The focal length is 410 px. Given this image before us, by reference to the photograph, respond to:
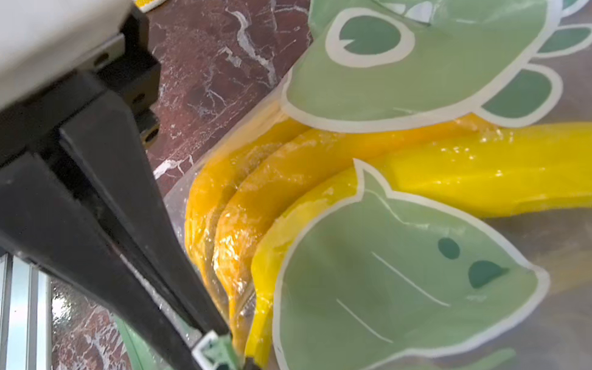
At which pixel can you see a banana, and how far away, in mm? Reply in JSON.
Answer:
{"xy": [550, 170], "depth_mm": 183}

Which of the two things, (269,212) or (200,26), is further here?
(200,26)

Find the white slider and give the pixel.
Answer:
(205, 356)

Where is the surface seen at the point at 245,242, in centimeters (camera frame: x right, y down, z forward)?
(-2.8, 2.7, 21.3)

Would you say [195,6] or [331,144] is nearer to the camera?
[331,144]

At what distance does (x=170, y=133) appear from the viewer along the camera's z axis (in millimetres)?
337

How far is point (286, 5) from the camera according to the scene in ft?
1.178

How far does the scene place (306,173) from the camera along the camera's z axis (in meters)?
0.212

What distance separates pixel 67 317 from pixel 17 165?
0.234 metres

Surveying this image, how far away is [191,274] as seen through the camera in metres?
0.124

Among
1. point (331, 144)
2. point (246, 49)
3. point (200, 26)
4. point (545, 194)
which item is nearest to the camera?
point (545, 194)

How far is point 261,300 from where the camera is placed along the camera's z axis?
202mm

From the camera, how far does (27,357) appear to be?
28.5 centimetres

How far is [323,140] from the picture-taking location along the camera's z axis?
8.30 inches

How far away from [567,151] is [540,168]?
0.012 metres

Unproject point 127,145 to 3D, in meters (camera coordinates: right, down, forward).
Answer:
(-0.050, -0.011, 0.115)

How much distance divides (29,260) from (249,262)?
0.120m

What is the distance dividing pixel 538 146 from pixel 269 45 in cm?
22.1

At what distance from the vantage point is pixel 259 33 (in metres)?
0.356
